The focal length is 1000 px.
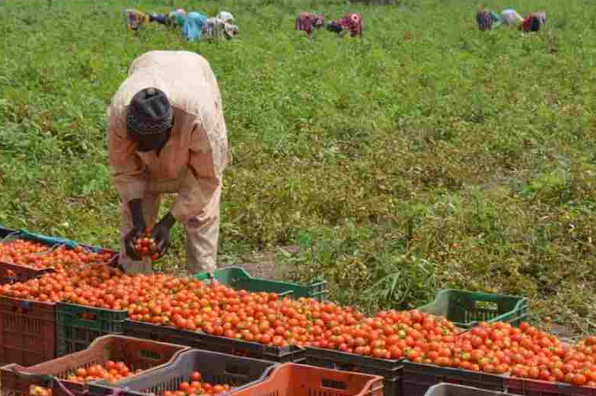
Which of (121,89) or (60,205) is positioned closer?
(121,89)

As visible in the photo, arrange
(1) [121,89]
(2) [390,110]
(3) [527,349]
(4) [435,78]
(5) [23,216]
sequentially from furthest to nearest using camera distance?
(4) [435,78], (2) [390,110], (5) [23,216], (1) [121,89], (3) [527,349]

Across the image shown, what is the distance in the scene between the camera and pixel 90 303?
545 centimetres

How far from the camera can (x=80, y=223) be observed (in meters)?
8.74

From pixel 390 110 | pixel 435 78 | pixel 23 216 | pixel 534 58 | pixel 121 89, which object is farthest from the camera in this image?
pixel 534 58

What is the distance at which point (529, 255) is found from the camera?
7368 millimetres

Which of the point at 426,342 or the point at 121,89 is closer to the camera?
the point at 426,342

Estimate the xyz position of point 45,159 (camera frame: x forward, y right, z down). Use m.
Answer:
(10.82, -2.73, -0.41)

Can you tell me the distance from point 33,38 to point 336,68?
20.0 feet

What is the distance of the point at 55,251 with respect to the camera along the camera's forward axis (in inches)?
265

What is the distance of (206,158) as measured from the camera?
6044 millimetres

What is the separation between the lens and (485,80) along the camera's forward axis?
17.5 meters

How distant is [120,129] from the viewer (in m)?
5.74

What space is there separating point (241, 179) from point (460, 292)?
4312 millimetres

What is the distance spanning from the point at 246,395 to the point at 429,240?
11.3ft

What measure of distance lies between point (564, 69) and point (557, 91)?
2410 millimetres

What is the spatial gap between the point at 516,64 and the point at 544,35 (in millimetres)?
5137

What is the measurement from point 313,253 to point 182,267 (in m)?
1.09

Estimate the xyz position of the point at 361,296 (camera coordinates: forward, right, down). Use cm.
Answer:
(676, 43, 66)

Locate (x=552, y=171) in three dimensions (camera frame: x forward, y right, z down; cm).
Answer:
(1029, 261, -27)

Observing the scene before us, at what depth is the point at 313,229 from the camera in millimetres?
8047

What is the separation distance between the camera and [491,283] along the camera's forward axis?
7037mm

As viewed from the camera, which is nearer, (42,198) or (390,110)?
(42,198)
